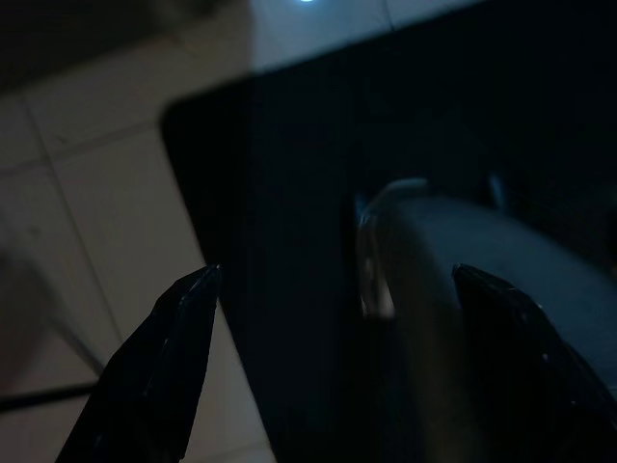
Does the camera see the spot at pixel column 50, row 190 at a greater distance than the spot at pixel column 158, row 380?
Answer: Yes
Does the camera see the spot at pixel column 460, row 340 at a greater distance than the spot at pixel column 252, row 381?
Answer: No
Range to the spot at pixel column 76, row 253?
Answer: 60.1 centimetres
How much distance lies between the spot at pixel column 50, row 190 and the spot at pixel column 300, row 46, point to point?
Answer: 43.2 centimetres
Quick one: depth of the spot at pixel column 300, row 46?
Answer: 53.2 centimetres
How far is the spot at pixel column 242, row 54 from me, looking through this camera?
Answer: 53.1 centimetres
Tell me the distance between the spot at pixel column 242, row 54 and the spot at pixel column 252, row 381.
Answer: 50.2 centimetres
